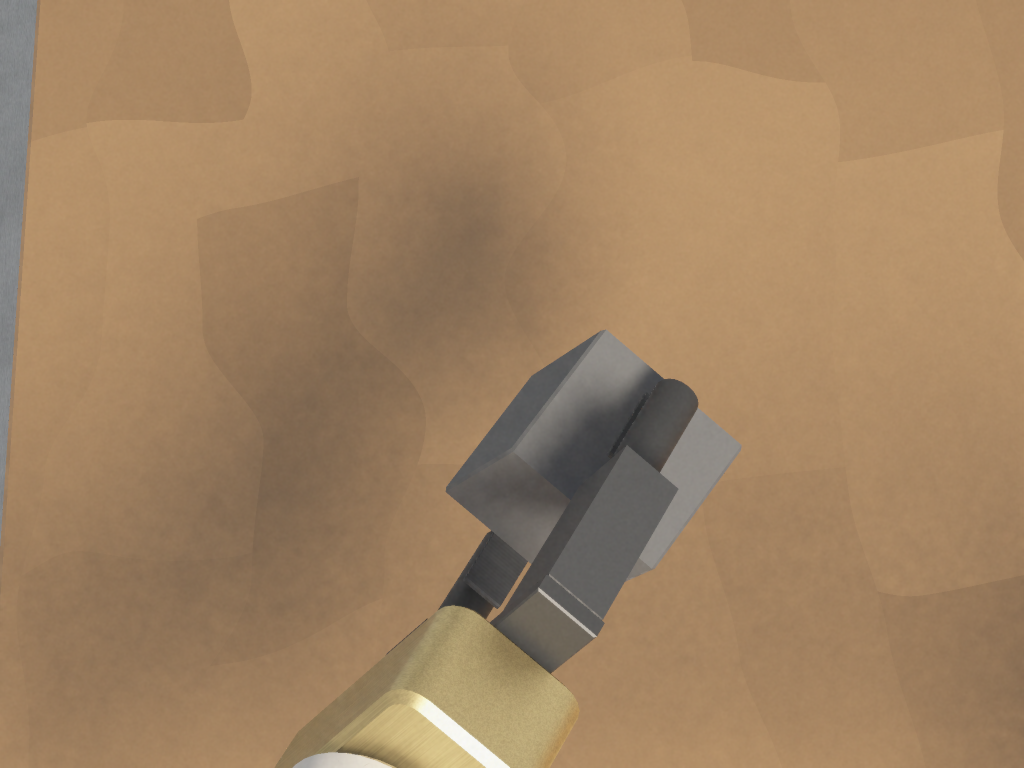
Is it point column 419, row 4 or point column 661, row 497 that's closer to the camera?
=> point column 661, row 497
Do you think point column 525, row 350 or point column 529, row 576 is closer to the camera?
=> point column 529, row 576
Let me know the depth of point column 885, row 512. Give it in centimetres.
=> approx. 105.5 centimetres
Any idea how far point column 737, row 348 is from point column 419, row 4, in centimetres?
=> approx. 21.5 centimetres
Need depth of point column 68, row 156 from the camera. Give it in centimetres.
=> approx. 121.7 centimetres
